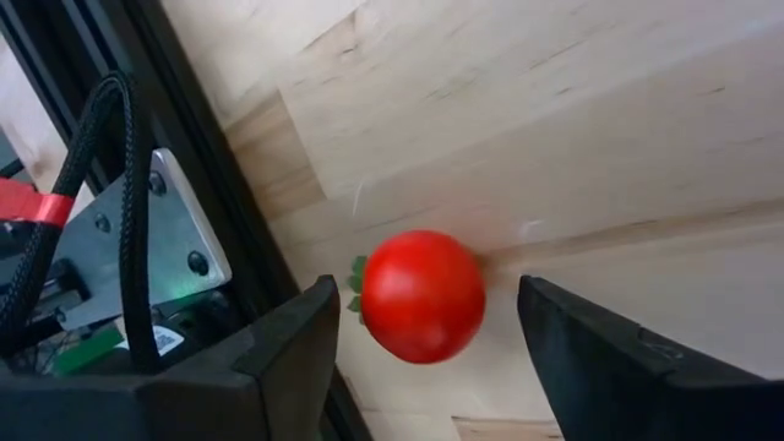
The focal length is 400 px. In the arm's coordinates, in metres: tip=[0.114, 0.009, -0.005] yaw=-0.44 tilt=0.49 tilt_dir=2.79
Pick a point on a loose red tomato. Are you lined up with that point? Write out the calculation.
Loose red tomato: pixel (422, 295)
Going straight down, the gripper lands at: (432, 293)
Error right in the image ≈ 0.004 m
Error up in the image ≈ 0.010 m
Image right, in the arm's axes = (cos(yaw), sin(yaw)) = (cos(-0.44), sin(-0.44)) = (0.905, -0.426)
Image up, in the arm's axes = (-sin(yaw), cos(yaw)) = (0.426, 0.905)
Move = error right × image right + error up × image up = 0.004 × (0.905, -0.426) + 0.010 × (0.426, 0.905) = (0.008, 0.007) m
Goal = tip + move = (0.114, 0.009) + (0.008, 0.007) = (0.122, 0.016) m
Length of the move = √(0.008² + 0.007²) = 0.011 m
Lined up (within 0.02 m)? 0.011 < 0.02, so yes
